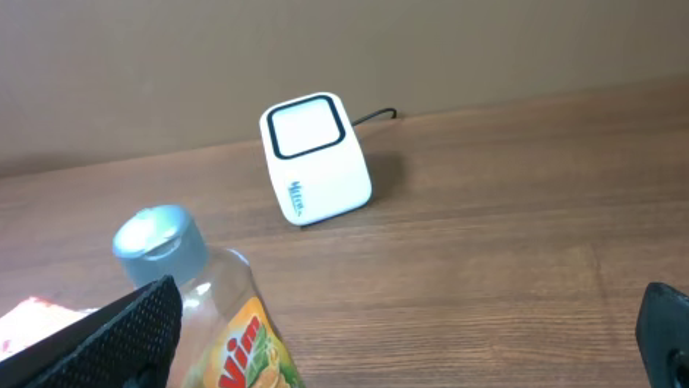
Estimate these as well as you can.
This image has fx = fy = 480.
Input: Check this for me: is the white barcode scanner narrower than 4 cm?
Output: No.
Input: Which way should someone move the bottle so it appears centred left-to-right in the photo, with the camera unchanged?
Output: Right.
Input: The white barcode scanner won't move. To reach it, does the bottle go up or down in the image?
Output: Up.
